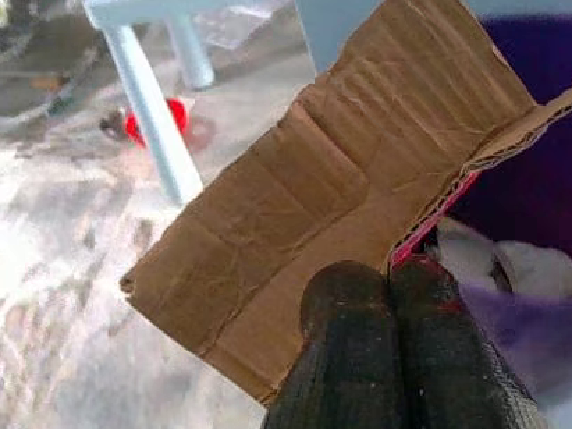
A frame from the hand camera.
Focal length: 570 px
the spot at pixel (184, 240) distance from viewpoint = 14cm
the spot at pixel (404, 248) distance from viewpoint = 13cm
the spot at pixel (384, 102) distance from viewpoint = 14cm
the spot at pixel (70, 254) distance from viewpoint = 119cm
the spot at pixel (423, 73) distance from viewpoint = 14cm
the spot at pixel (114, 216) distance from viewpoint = 124cm
